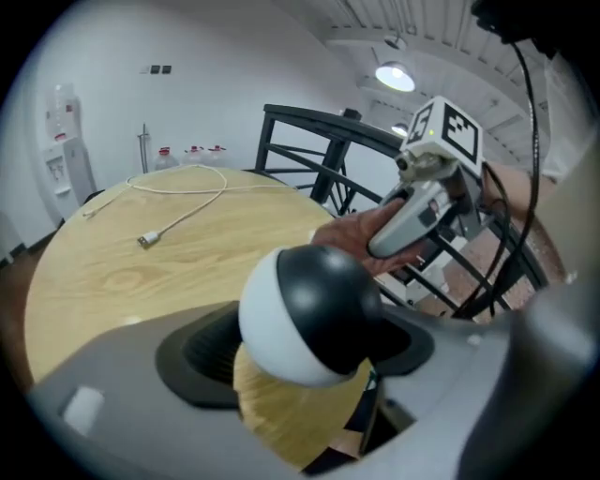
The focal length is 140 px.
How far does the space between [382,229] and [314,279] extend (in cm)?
9.2

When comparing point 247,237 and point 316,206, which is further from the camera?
point 316,206

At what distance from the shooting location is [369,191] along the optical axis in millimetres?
480

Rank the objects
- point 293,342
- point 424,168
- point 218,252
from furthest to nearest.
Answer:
point 218,252
point 424,168
point 293,342

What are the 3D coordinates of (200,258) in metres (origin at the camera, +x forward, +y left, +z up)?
(0.148, 0.121, -0.024)

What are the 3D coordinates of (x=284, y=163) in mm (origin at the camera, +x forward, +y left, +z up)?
(2120, 259, 1215)

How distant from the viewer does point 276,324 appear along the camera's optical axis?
6.7 centimetres

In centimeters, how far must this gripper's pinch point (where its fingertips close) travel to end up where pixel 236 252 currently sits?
11.6

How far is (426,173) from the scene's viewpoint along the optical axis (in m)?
0.116

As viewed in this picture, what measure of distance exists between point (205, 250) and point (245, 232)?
0.211 ft

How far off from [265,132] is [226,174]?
55.6 centimetres

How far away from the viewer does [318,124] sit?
0.472 meters

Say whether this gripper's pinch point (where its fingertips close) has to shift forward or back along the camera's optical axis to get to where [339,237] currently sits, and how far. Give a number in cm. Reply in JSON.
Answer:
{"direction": "forward", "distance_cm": 3.4}

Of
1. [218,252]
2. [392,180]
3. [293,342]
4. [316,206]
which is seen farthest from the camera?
[392,180]

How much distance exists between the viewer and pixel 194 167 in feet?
1.094

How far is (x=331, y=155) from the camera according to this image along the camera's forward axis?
1266 millimetres

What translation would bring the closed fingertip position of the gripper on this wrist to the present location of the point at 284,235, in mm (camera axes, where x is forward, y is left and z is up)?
(118, 34, 57)

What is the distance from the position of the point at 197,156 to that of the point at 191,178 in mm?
1623

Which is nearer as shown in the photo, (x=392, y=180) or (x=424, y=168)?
(x=424, y=168)

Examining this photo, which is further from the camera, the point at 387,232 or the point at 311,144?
the point at 311,144

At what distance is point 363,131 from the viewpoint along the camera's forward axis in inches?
14.80

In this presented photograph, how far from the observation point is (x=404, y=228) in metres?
0.110

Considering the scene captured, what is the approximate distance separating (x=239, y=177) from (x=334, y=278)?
1.265 feet

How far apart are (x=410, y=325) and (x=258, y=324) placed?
0.090 m

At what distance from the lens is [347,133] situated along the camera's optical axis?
42.0 cm

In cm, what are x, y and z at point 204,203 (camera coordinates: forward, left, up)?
(22.3, 17.3, 6.2)

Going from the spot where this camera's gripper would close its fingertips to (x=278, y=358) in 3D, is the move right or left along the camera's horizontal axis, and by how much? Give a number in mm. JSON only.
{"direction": "left", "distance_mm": 20}
